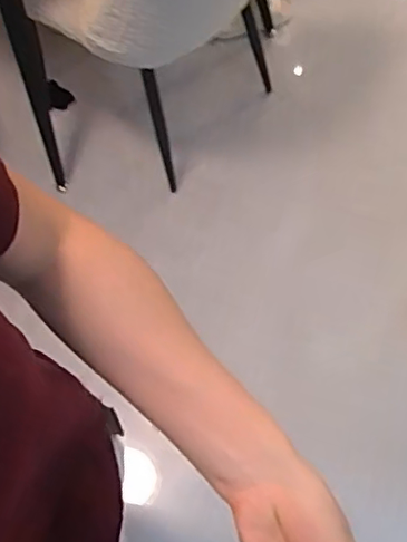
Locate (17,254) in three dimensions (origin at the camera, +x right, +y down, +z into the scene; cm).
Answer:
(-11.7, -1.0, 41.2)

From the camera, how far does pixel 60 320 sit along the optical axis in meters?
0.431

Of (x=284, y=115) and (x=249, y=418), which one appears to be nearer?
(x=249, y=418)

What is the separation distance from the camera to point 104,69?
1.954 m

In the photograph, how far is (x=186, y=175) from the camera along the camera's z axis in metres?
1.771

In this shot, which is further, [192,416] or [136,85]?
[136,85]

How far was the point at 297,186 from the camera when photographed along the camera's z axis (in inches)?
70.30

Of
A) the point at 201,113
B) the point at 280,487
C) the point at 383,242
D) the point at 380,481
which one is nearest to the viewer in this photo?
the point at 280,487

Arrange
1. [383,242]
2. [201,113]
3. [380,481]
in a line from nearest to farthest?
[380,481], [383,242], [201,113]

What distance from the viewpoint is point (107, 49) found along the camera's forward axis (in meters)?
1.353

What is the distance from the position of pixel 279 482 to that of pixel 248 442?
0.098 ft

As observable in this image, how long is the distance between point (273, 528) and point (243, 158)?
1498 millimetres

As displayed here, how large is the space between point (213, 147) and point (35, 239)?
1.523 m

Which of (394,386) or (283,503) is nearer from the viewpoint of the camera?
(283,503)

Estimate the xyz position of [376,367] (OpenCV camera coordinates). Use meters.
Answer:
(0.420, 0.233, 1.577)

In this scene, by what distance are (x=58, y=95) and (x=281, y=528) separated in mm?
1641

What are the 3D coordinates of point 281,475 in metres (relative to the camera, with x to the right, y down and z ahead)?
(0.047, 0.123, 0.393)

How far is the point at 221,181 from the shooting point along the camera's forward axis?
1788 millimetres

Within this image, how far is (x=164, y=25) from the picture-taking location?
127.5cm

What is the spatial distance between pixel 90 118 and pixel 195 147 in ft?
1.004

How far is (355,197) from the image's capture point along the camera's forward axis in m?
1.772

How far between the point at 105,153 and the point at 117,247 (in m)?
1.387

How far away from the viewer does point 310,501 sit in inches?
15.32
